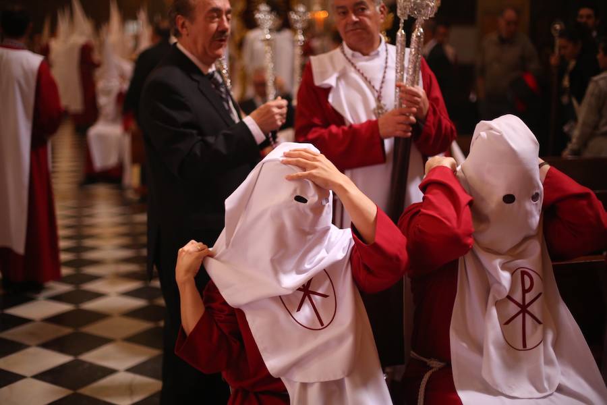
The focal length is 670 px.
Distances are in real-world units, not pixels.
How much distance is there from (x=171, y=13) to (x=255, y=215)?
4.33 feet

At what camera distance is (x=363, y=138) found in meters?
2.52

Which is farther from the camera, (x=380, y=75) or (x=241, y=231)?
(x=380, y=75)

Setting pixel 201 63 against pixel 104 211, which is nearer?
pixel 201 63

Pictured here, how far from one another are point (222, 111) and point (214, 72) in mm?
180

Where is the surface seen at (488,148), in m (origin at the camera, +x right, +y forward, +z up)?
(0.50, 1.82, 0.15)

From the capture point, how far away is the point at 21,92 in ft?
15.0

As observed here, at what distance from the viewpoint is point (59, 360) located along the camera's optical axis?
3.53 metres

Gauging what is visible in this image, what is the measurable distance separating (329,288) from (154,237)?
1.15 m

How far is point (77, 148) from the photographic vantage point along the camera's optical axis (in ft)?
43.9

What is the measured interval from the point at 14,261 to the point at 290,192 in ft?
11.4

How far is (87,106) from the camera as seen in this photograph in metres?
12.5

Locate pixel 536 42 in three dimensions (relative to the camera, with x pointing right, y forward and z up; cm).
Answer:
(194, 556, 132)

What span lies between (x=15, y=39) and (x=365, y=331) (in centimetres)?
385

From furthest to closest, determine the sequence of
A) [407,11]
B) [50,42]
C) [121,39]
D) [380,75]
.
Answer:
[50,42] > [121,39] > [380,75] > [407,11]

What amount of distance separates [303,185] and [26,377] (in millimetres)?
2290

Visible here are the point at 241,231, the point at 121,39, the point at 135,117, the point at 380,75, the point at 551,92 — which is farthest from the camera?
the point at 121,39

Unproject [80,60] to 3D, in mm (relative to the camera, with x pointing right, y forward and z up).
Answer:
(-4015, 12055, 2557)

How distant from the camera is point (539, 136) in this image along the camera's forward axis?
523cm

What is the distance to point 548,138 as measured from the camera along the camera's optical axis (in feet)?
16.4

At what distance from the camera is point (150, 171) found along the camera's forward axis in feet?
9.10

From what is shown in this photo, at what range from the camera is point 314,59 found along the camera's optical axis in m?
2.75

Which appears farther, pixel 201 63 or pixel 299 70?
pixel 299 70
